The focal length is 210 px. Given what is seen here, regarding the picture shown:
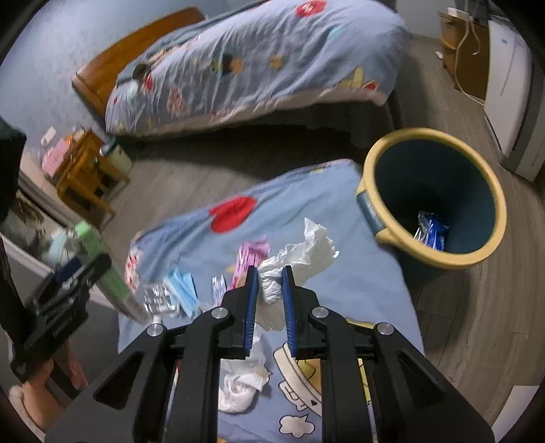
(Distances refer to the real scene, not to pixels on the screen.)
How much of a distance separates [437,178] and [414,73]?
1.166 meters

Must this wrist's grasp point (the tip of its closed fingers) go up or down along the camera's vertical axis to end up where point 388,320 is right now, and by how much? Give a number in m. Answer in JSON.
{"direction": "down", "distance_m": 0.078}

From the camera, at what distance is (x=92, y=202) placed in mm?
1301

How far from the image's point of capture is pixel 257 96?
0.490 m

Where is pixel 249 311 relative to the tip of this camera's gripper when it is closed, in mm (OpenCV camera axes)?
(-10, -1, -49)

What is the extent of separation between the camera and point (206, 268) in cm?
33.2

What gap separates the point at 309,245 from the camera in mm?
137

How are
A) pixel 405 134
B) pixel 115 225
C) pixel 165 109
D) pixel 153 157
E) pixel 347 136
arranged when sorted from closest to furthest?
pixel 405 134 → pixel 347 136 → pixel 165 109 → pixel 115 225 → pixel 153 157

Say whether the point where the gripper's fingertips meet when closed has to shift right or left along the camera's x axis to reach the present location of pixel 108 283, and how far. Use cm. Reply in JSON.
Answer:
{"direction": "left", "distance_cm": 16.4}

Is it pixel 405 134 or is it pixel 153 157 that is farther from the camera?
pixel 153 157

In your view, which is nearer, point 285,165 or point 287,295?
point 287,295

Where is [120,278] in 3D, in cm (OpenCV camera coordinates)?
(-15.6, 5.8, 17.2)

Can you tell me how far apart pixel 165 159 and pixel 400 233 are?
125.6 cm

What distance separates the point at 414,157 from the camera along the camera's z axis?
32.1cm

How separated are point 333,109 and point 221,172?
525mm

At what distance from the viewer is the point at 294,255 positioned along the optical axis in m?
0.132

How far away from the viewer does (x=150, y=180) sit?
3.489 ft

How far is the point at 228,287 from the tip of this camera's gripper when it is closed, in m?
0.189

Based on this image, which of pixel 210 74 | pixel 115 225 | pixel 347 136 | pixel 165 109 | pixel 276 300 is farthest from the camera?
pixel 115 225

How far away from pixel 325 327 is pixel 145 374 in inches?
2.52

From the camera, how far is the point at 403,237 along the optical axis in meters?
0.215

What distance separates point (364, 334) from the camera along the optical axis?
6.8cm

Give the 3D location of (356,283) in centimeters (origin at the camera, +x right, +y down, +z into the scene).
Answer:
(10.8, 7.5, 23.9)

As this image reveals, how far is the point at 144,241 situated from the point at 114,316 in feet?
0.628

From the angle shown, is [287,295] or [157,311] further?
[157,311]

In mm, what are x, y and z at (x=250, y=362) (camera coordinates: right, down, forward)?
(-24, 173, 219)

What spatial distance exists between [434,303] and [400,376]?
48.7 centimetres
